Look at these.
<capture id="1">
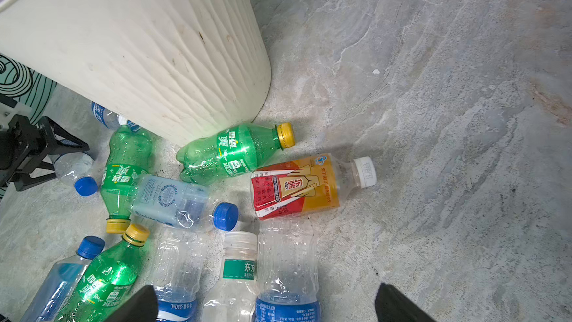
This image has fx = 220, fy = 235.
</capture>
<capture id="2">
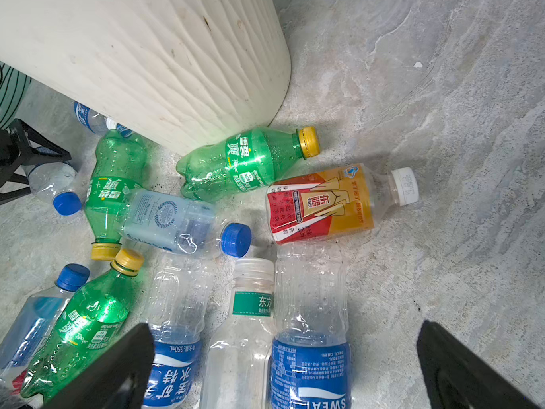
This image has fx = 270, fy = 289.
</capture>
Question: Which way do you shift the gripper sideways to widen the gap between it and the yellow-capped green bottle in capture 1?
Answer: right

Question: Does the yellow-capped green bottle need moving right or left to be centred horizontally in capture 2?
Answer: right

